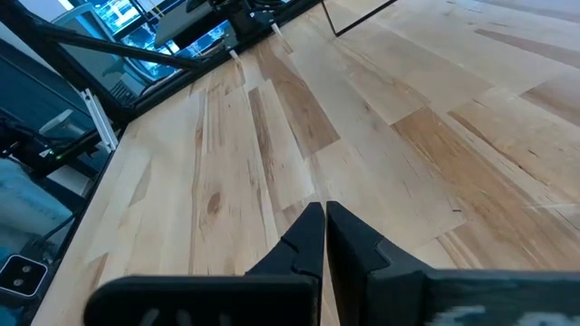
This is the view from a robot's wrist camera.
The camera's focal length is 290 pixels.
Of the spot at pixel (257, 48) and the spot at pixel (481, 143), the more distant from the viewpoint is the spot at pixel (257, 48).
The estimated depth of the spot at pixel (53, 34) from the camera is fifty-six centimetres.
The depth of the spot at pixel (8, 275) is thirty-four centimetres.
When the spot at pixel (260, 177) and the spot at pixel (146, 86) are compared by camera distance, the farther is the spot at pixel (146, 86).
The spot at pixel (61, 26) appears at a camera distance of fifty-seven centimetres.
